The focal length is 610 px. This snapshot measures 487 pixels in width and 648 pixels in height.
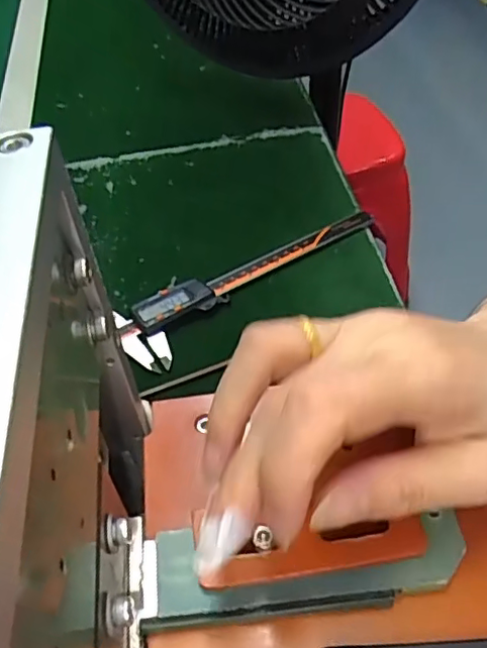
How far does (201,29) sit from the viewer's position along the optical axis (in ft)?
1.979

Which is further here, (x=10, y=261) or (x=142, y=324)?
(x=142, y=324)

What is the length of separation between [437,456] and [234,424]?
0.062 metres

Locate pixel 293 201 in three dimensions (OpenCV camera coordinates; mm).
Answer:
(44, -108, 548)

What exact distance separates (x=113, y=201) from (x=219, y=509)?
1.405ft

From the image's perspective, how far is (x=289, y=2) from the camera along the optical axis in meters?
0.530

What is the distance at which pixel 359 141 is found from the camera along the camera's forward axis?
1126 millimetres

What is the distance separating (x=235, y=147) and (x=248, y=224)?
107 millimetres

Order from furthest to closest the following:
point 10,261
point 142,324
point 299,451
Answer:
point 142,324, point 299,451, point 10,261

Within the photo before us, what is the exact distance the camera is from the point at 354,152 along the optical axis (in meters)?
1.135

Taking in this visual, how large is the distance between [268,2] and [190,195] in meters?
0.178

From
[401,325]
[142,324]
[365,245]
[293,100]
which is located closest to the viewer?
[401,325]

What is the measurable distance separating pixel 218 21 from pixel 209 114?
11.4cm

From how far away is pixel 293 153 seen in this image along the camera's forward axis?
59.2 cm

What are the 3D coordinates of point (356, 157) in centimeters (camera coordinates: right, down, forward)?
(20.6, -30.3, 114.2)

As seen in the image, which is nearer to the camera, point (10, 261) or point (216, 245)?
point (10, 261)

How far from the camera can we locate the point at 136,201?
0.546 meters

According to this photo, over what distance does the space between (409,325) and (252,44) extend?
1.527 feet

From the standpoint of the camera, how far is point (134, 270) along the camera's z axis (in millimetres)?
492

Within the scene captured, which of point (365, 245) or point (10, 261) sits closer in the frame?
point (10, 261)

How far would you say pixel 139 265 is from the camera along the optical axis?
1.623 ft

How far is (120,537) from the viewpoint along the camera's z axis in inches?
7.53

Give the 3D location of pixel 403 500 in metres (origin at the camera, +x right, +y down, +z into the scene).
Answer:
(0.047, 0.051, 0.176)
